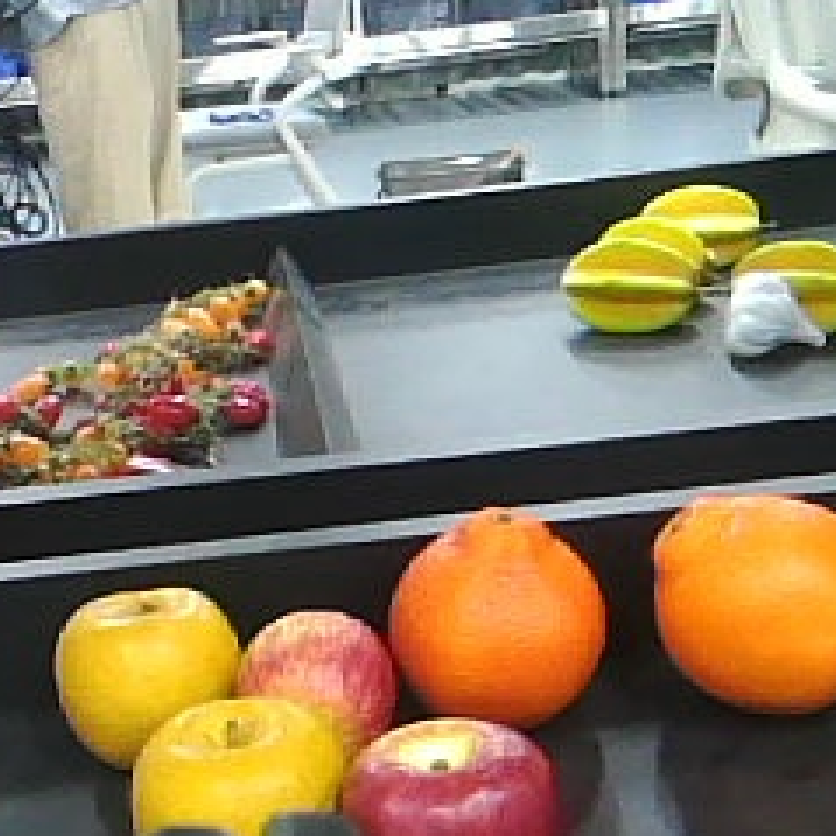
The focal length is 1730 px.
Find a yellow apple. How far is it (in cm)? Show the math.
Pixel: (141, 655)
Endpoints: (66, 715), (215, 604)
Size in pixels = sqrt((215 - 66)^2 + (715 - 604)^2) = 186 px
True size ≈ 8.1 cm
Distance from the camera = focal length * true size / size in pixels = 1730 * 8.1 / 186 = 75.3 cm
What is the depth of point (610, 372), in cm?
124.8
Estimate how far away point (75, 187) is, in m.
3.366
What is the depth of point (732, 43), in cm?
311.2
